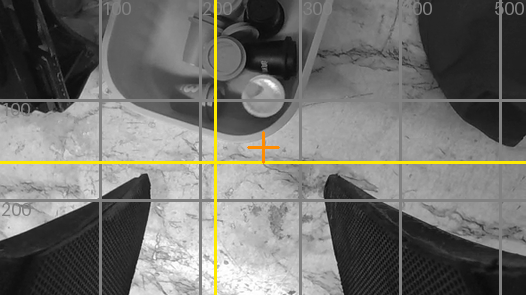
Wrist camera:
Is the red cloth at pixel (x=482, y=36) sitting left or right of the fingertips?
right
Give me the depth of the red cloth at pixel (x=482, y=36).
10.7 in
